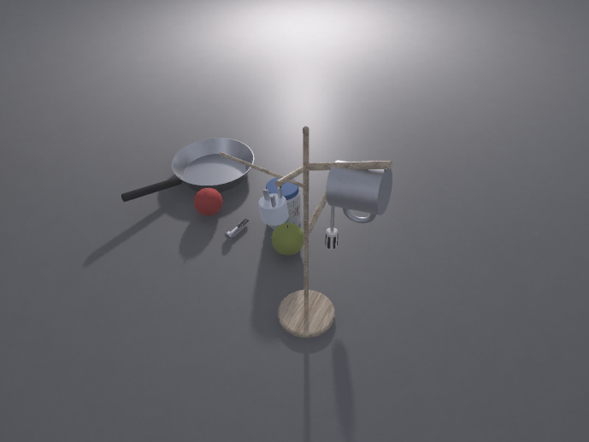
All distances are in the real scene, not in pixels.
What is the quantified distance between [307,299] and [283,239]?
0.183 metres

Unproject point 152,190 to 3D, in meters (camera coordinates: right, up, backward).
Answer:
(-0.382, 0.083, -1.354)

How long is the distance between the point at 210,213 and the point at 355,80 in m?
0.897

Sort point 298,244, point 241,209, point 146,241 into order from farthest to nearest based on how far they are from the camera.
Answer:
1. point 241,209
2. point 146,241
3. point 298,244

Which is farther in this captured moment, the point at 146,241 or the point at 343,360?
the point at 146,241

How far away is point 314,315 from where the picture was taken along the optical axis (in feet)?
3.565

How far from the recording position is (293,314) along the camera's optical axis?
1089 millimetres

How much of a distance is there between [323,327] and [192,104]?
106.7 centimetres

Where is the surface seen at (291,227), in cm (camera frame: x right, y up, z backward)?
(-0.6, -1.6, -120.5)

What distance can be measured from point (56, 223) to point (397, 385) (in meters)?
0.960

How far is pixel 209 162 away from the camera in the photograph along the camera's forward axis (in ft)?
5.010

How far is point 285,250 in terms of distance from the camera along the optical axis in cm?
120.1

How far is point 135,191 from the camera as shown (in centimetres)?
132.7

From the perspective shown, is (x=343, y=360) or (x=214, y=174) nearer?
(x=343, y=360)

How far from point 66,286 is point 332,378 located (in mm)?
655

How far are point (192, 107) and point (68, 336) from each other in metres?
0.976

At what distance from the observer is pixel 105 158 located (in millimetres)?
1562

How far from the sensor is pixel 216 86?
1.900m

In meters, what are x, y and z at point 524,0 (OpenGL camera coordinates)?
(1.121, 1.076, -2.495)

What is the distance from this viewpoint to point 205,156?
1.555 metres

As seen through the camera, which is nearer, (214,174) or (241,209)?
(241,209)

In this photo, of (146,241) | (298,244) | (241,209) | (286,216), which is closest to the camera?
(286,216)

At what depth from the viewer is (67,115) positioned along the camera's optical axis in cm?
176.3
